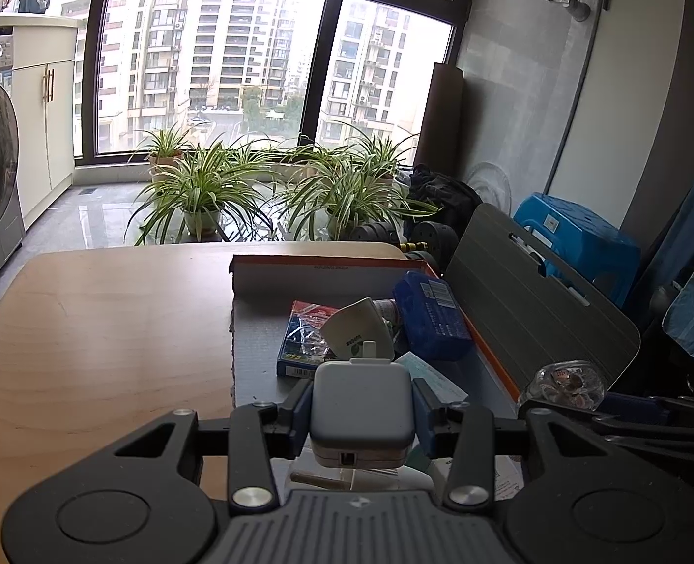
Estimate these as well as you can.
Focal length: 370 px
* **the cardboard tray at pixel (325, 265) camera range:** 40.5 centimeters
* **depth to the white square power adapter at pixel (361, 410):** 11.4 centimeters
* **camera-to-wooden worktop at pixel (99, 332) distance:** 30.5 centimeters
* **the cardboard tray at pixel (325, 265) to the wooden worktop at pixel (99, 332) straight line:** 26.0 centimeters
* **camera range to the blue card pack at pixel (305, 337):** 33.1 centimeters
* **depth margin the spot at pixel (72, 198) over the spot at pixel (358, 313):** 112.8 centimeters
